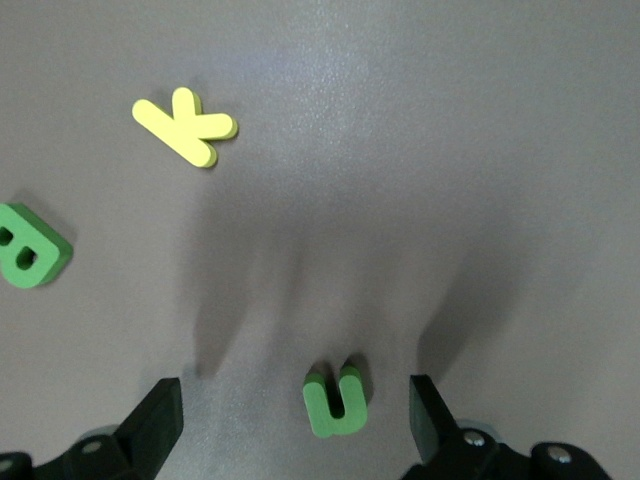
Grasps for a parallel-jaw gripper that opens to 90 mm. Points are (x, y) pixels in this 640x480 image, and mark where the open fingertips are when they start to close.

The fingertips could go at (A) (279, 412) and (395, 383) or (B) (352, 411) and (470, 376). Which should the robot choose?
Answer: A

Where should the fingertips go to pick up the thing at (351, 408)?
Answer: [[281, 409], [393, 388]]

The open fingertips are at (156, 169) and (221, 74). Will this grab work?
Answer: Yes

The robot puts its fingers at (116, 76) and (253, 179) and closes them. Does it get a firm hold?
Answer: Yes

